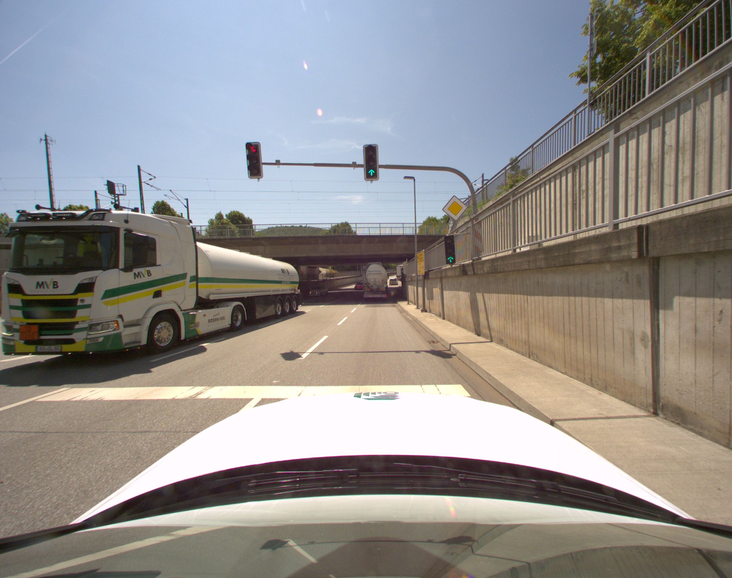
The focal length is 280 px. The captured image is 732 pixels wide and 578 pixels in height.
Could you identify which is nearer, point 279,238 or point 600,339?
point 600,339

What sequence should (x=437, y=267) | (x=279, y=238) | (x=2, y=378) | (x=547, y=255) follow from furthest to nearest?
(x=279, y=238), (x=437, y=267), (x=2, y=378), (x=547, y=255)

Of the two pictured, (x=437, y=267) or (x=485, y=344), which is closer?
(x=485, y=344)

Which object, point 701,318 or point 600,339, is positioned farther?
point 600,339

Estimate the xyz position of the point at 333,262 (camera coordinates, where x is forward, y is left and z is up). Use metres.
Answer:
(40.27, 4.62, 3.87)

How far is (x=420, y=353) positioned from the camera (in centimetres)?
658

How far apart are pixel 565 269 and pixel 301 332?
8497 millimetres

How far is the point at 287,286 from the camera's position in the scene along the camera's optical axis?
16534 millimetres

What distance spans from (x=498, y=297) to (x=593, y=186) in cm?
320

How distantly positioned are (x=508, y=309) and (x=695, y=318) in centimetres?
351

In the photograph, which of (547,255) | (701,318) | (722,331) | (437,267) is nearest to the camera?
(722,331)

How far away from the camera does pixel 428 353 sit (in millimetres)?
6520

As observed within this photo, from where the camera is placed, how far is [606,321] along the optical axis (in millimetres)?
3342

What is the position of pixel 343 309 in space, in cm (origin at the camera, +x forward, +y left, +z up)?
(2054, 162, -148)

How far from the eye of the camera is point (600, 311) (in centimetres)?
343

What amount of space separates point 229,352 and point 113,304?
8.69ft

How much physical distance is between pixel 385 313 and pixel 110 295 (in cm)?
1284

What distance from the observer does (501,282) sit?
6.14 meters

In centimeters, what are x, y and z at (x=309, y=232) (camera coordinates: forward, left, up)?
(3009, 611, 609)

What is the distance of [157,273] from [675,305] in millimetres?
9227

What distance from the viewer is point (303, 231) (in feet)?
87.4

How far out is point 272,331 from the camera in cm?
1097

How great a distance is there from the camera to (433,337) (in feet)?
27.9
